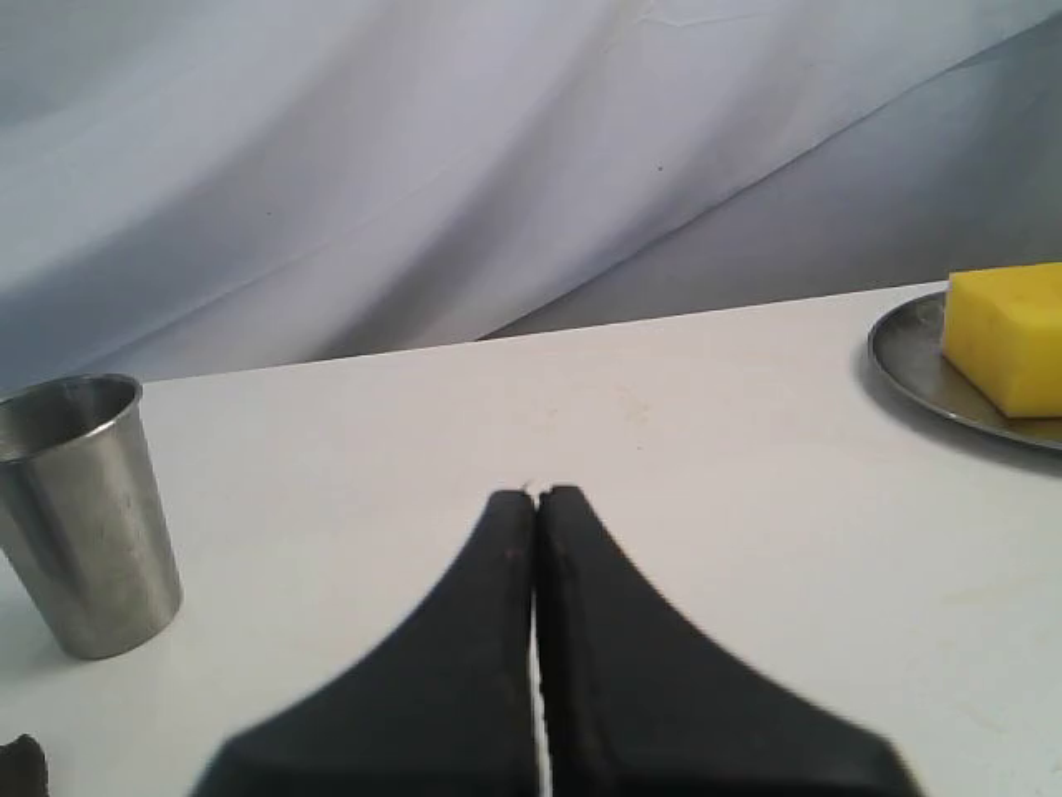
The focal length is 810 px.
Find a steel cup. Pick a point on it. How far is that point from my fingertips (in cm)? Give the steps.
Where the fingertips would meet: at (539, 579), depth ≈ 12.0 cm
Steel cup: at (92, 508), depth ≈ 36.0 cm
Forward = object depth - fingertip depth = 36.0 - 12.0 = 24.0 cm
Right of the fingertips ≈ -19.2 cm
Down from the fingertips ≈ 3.2 cm
Distance = √(forward² + right² + down²) = √(24.0² + (-19.2)² + 3.2²) = 30.9 cm
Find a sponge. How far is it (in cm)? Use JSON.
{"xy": [1013, 332], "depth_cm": 47.0}
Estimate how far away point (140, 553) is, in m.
0.39
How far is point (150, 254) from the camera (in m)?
0.75
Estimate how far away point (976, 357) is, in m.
0.52
